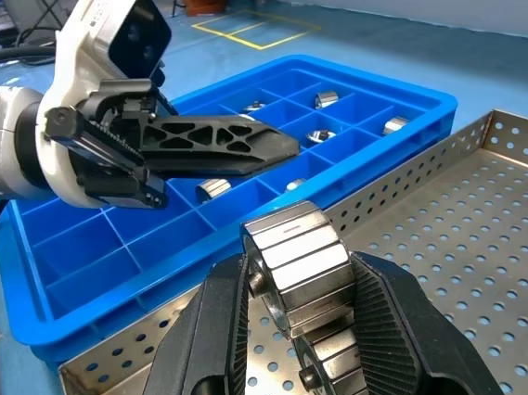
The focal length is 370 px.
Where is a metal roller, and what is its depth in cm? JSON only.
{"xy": [302, 275], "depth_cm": 8.9}
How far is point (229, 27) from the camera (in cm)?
80.9
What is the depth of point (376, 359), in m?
0.078
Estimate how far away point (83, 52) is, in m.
0.171
